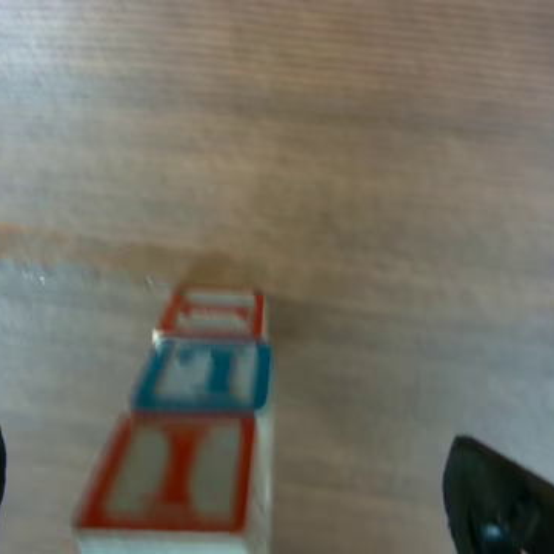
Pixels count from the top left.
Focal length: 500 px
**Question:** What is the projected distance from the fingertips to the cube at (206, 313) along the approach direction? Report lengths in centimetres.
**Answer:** 5.7 centimetres

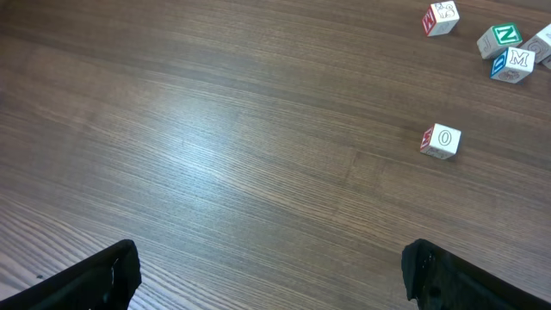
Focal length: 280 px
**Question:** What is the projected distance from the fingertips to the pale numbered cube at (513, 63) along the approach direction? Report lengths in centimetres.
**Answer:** 29.9 centimetres

